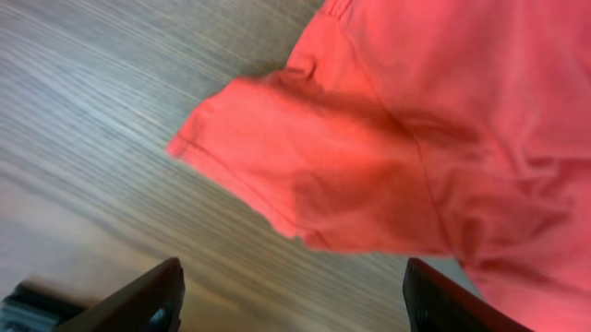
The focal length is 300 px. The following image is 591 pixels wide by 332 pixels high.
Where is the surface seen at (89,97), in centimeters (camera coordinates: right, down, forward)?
(-13.3, -4.5, 19.0)

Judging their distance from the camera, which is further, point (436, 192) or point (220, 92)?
point (436, 192)

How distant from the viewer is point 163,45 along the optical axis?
173 millimetres

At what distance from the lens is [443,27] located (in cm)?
16.3

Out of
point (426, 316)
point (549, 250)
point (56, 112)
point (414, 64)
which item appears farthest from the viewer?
point (549, 250)

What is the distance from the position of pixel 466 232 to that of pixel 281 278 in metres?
0.157

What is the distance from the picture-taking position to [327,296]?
0.274 meters

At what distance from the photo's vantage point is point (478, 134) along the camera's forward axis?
19.2cm

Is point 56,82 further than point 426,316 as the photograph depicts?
Yes

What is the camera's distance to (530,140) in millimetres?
192

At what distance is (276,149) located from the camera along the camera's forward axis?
0.202m

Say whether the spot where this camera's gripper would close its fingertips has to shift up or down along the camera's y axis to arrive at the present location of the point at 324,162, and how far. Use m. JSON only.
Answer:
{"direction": "up", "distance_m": 0.036}

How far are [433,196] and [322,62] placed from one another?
0.410 feet

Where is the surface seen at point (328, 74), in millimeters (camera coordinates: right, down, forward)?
(19, -55, 176)

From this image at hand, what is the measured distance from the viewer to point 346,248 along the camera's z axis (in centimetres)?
24.2

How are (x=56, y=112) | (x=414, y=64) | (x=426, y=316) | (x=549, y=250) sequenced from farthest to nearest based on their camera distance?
1. (x=549, y=250)
2. (x=56, y=112)
3. (x=414, y=64)
4. (x=426, y=316)

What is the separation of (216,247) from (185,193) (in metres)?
0.057

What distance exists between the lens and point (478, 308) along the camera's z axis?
0.063 meters

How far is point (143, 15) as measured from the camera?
16.5cm

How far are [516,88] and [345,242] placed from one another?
0.154 meters

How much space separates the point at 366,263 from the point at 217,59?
19.4 centimetres

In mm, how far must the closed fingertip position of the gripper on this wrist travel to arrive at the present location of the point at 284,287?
191

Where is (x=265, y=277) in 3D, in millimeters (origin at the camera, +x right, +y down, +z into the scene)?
(-27, 98, 265)

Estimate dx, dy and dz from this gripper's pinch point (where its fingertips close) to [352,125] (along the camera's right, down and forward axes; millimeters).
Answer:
(37, -60, 96)

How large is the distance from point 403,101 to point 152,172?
0.584 feet

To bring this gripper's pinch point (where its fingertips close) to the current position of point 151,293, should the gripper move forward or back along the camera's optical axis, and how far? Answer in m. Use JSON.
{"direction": "back", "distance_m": 0.021}

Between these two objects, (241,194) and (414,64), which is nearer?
(414,64)
